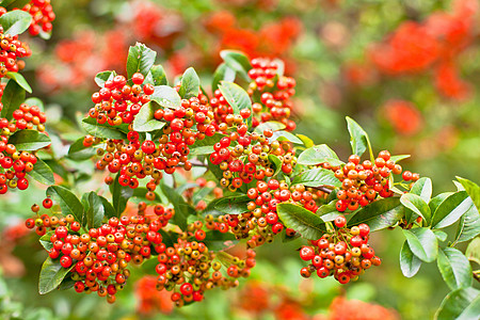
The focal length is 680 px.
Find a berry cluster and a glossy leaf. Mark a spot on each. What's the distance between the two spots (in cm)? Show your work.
Berry cluster: at (102, 246), depth ≈ 39.3 cm
Glossy leaf: at (379, 213), depth ≈ 38.7 cm
Difference in the image plane ≈ 15.9 cm
Depth difference = 39.3 - 38.7 = 0.6 cm
Total distance = √(difference in the image plane² + depth difference²) = √(15.9² + 0.6²) = 15.9 cm
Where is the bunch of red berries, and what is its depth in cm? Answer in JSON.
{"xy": [366, 180], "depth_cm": 38.8}
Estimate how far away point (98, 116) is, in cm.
38.8
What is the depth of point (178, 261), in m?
0.42
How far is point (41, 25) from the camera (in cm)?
47.0
